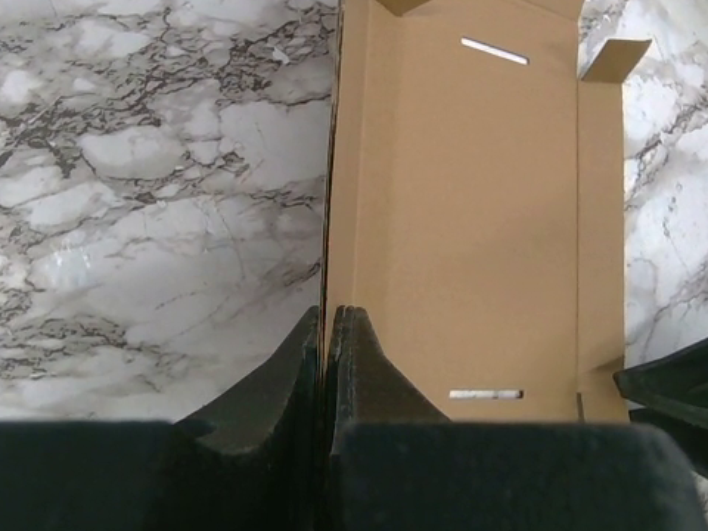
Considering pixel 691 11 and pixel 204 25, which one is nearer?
pixel 204 25

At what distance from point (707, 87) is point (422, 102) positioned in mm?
263

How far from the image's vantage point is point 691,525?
0.031 m

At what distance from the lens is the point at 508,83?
12.93 inches

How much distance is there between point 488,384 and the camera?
30.6cm

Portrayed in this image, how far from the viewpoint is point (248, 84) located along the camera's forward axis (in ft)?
0.872

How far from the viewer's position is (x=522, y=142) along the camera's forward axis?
1.082 feet

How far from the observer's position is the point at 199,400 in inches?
9.84

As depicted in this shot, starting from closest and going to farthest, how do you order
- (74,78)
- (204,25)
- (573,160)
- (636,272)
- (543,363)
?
(74,78) < (204,25) < (543,363) < (573,160) < (636,272)

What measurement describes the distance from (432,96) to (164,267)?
0.540 ft

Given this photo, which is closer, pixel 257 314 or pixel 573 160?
pixel 257 314

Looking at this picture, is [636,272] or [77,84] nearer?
[77,84]

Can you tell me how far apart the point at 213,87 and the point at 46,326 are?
0.402 feet

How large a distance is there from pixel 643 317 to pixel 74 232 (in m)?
0.339

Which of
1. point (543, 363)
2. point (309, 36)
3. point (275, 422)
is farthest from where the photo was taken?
point (543, 363)

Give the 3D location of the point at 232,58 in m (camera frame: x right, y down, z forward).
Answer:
(-0.056, -0.095, 0.263)

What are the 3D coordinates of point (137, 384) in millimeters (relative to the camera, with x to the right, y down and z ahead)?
(-89, 49, 239)

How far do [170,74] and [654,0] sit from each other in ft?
1.139

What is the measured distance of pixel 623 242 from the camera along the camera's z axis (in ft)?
1.157

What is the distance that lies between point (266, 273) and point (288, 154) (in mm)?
58

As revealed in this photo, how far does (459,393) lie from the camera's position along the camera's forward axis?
300 millimetres

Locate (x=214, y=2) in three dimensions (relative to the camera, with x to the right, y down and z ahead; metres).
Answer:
(-0.064, -0.121, 0.261)

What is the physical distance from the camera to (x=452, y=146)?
1.016ft
